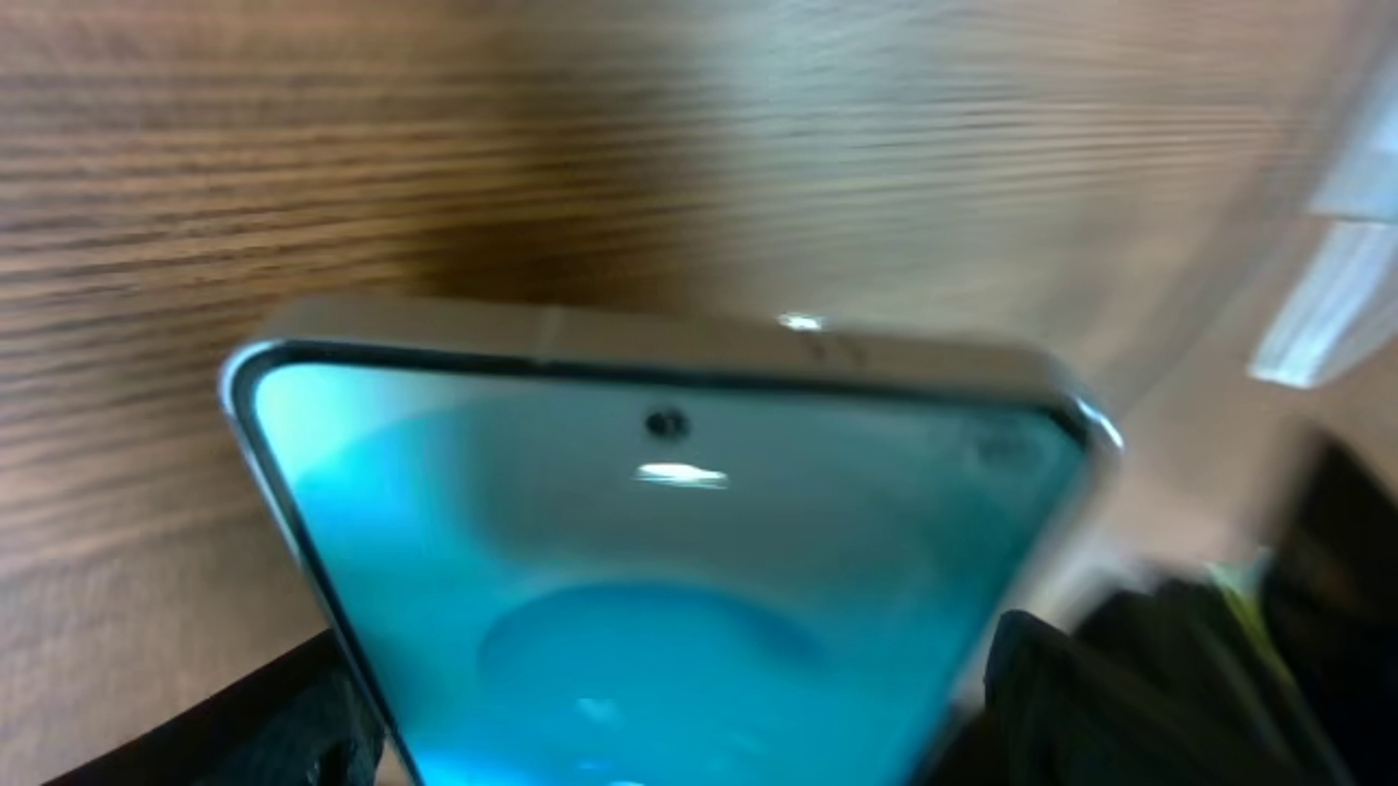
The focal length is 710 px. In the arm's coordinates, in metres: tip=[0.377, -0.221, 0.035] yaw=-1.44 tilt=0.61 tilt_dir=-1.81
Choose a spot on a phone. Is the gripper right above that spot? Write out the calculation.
Phone: pixel (662, 533)
Spot straight below the gripper: (693, 645)
Offset right in the image ~ -0.008 m
Offset up in the image ~ 0.034 m
Image right, in the arm's axes = (cos(yaw), sin(yaw)) = (cos(-1.44), sin(-1.44)) = (0.130, -0.991)
Image up, in the arm's axes = (-sin(yaw), cos(yaw)) = (0.991, 0.130)
Move = offset right * image right + offset up * image up = -0.008 * (0.130, -0.991) + 0.034 * (0.991, 0.130) = (0.033, 0.012) m
Goal = tip + move = (0.377, -0.221) + (0.033, 0.012) = (0.410, -0.209) m
Length of the move = sqrt(0.033**2 + 0.012**2) = 0.035 m
Lined up (within 0.02 m)? 0.035 >= 0.02, so no
